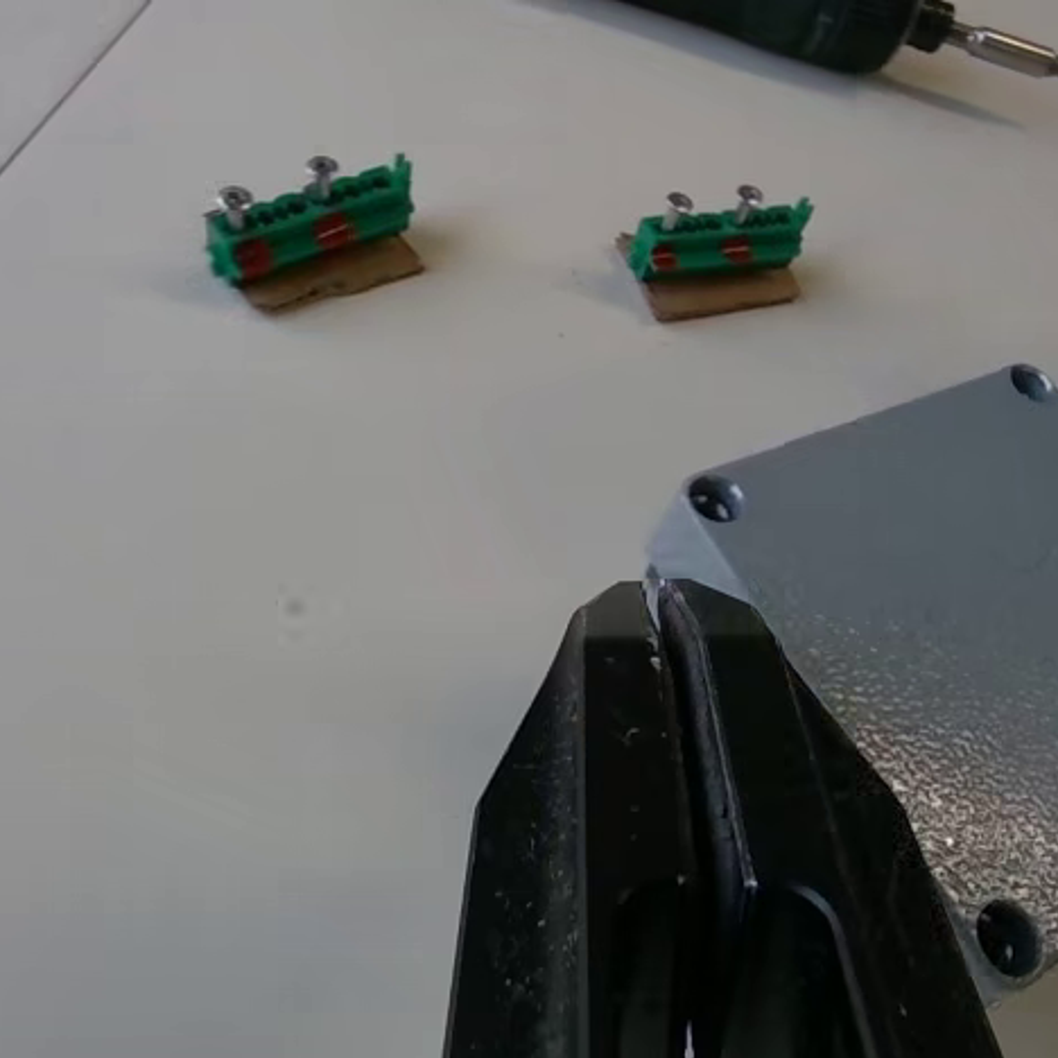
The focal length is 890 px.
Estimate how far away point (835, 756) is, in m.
0.07
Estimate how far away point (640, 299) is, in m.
0.22
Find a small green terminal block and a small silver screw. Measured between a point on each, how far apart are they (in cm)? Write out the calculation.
Small green terminal block: pixel (254, 238), depth: about 18.6 cm
Small silver screw: pixel (681, 204), depth: about 20.6 cm
Gap across the image: about 9.3 cm
Depth gap = 20.6 - 18.6 = 2.0 cm
Total distance = sqrt(gap across the image^2 + depth gap^2) = sqrt(9.3^2 + 2.0^2) = 9.5 cm
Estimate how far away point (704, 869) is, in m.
0.06
